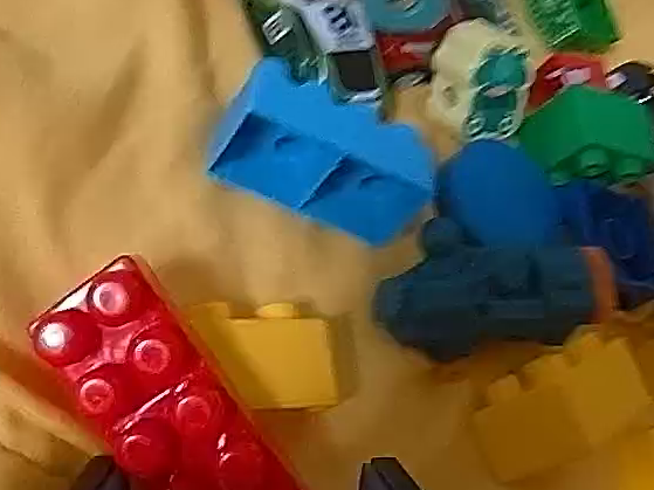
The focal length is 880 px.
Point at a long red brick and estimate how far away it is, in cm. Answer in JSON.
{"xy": [190, 434], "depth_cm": 14.4}
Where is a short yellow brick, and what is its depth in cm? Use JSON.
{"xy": [273, 351], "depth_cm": 17.5}
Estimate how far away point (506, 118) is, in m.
0.24
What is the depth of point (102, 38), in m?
0.20
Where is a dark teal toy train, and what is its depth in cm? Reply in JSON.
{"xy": [491, 285], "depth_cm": 20.1}
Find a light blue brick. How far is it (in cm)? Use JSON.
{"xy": [315, 159], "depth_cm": 19.5}
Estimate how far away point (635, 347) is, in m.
0.24
